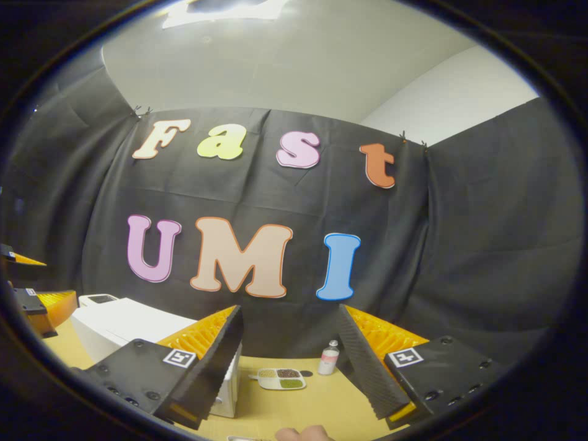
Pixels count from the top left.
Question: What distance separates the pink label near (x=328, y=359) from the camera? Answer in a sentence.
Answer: Relative to the camera, the pink label near (x=328, y=359) sits at a depth of 0.539 metres.

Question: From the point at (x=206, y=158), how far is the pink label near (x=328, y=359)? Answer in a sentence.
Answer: The 3D distance between the point at (x=206, y=158) and the pink label near (x=328, y=359) comes to 1.092 metres.

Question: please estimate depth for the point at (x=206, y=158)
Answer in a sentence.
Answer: From where the picture was taken, the point at (x=206, y=158) is about 0.819 metres away.

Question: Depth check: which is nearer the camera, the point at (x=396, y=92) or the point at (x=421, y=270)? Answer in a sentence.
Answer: In the comparison between the point at (x=396, y=92) and the point at (x=421, y=270), the closer to the camera is the point at (x=421, y=270).

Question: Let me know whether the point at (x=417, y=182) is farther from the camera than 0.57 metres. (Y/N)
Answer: Y

